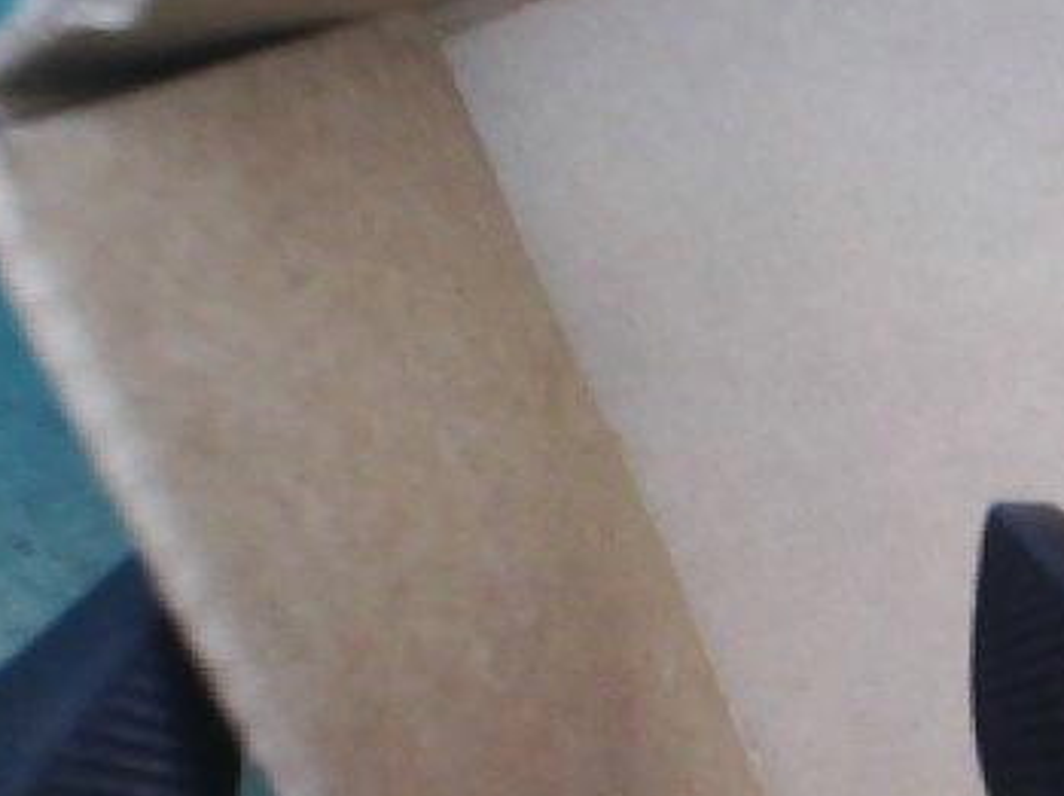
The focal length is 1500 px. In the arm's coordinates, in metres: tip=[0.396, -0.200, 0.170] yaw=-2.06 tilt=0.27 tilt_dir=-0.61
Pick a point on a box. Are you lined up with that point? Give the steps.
Box: pixel (891, 56)
Where the gripper would land: (580, 434)
Error right in the picture ≈ 0.041 m
Error up in the picture ≈ 0.046 m
Picture right, in the arm's axes = (cos(yaw), sin(yaw)) = (cos(-2.06), sin(-2.06)) = (-0.470, -0.883)
Picture up, in the arm's axes = (-sin(yaw), cos(yaw)) = (0.883, -0.470)
Move = error right · picture right + error up · picture up = 0.041 · (-0.470, -0.883) + 0.046 · (0.883, -0.470) = (0.021, -0.058) m
Goal = tip + move = (0.396, -0.200) + (0.021, -0.058) = (0.417, -0.258) m
Length of the move = √(0.021² + (-0.058)²) = 0.062 m
Lined up (within 0.02 m)? 0.062 ≥ 0.02, so no
